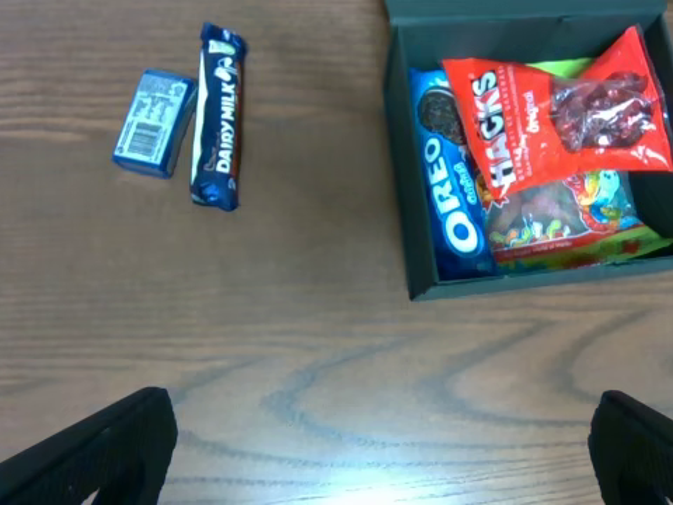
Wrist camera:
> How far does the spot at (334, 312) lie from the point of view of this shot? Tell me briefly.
It's about 343 mm away.
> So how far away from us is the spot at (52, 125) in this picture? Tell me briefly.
378 mm, roughly.
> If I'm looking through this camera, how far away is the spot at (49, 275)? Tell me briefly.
Roughly 354 mm.
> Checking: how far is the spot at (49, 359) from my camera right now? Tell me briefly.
I'd estimate 341 mm.
